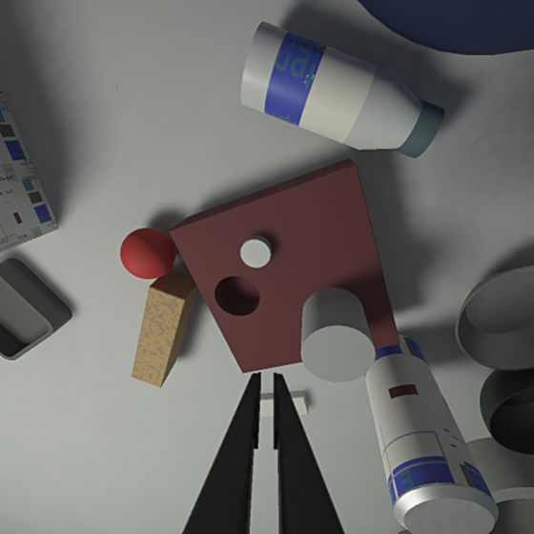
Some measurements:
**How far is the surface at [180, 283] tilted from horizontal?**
roughly 90°

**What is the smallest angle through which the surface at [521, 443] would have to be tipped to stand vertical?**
roughly 5°

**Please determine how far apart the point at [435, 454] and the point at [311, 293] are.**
roughly 11.9cm

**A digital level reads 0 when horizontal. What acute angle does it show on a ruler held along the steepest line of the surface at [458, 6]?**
roughly 87°

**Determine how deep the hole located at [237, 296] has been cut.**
roughly 2.2cm

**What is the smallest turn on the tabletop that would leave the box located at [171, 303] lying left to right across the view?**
roughly 70°

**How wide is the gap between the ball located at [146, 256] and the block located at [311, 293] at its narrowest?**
roughly 1.5cm

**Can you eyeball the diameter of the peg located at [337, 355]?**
roughly 4.5cm

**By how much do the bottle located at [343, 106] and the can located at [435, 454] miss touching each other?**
roughly 15.1cm

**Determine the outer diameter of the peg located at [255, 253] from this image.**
roughly 2.1cm

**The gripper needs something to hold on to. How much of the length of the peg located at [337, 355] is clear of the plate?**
roughly 4.6cm

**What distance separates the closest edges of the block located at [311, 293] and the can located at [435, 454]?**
roughly 1.5cm

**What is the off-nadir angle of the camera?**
roughly 26°

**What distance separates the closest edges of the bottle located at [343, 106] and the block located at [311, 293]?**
roughly 0.8cm

